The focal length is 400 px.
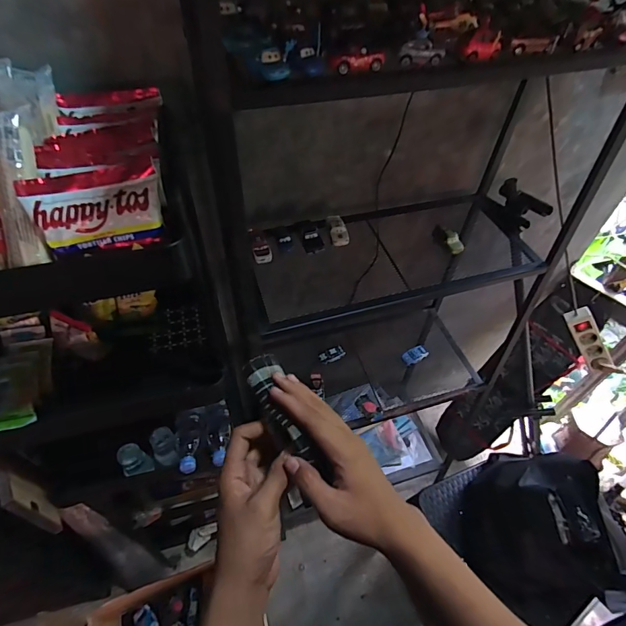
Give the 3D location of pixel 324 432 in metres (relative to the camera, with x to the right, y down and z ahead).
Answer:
(0.010, 0.103, 0.344)

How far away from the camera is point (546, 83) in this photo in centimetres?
68.4

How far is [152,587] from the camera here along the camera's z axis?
83.3 cm

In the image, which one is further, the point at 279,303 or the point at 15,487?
the point at 279,303

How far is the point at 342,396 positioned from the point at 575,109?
0.951m

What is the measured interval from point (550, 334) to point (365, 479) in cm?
119.4

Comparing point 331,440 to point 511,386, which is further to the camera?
point 511,386

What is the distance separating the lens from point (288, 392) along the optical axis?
370 millimetres

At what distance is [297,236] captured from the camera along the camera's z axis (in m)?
0.736

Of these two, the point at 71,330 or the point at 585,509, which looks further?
the point at 585,509

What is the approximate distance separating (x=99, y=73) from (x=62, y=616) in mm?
1055

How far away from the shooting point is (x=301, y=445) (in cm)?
35.1

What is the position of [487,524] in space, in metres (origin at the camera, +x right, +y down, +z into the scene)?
(0.385, 0.465, 0.879)

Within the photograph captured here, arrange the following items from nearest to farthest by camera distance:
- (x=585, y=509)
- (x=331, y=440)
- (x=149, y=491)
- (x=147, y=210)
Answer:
(x=331, y=440), (x=147, y=210), (x=585, y=509), (x=149, y=491)

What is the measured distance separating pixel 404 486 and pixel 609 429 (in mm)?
695

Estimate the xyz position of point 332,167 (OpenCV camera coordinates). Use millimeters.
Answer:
(36, -271, 746)

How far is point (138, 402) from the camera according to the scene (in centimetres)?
91.7

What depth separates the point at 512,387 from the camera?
1.344 m

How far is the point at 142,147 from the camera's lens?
454 millimetres

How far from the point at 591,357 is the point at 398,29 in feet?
2.930

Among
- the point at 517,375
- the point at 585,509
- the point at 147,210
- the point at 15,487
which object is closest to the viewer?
the point at 147,210

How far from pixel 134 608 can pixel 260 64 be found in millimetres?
977

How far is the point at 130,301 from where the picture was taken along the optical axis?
2.426 feet
